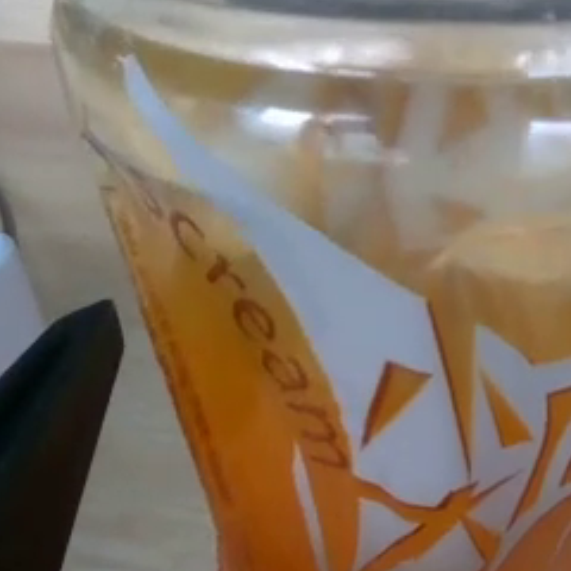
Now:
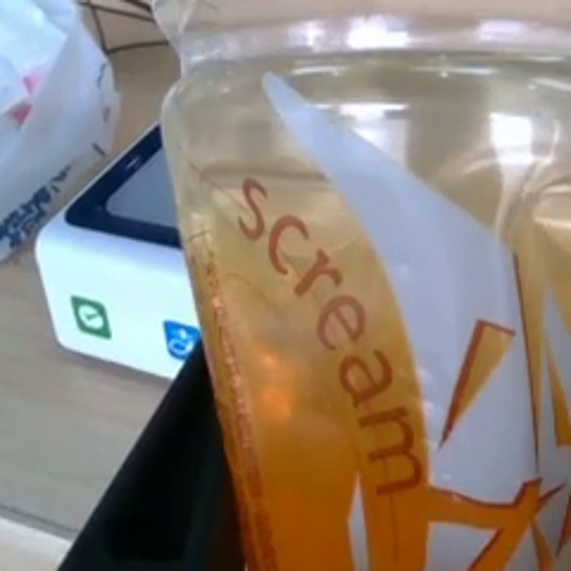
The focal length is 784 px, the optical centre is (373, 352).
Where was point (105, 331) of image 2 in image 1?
out of view
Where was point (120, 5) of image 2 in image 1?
out of view
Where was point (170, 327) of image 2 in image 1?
out of view
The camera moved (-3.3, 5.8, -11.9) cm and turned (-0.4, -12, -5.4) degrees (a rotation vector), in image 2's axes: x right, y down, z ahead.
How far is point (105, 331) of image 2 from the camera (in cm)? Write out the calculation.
Match in image 1: out of view, so can't triangulate
Depth ~ 30.9 cm
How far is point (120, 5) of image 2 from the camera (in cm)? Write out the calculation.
Match in image 1: out of view, so can't triangulate
Depth ~ 69.3 cm
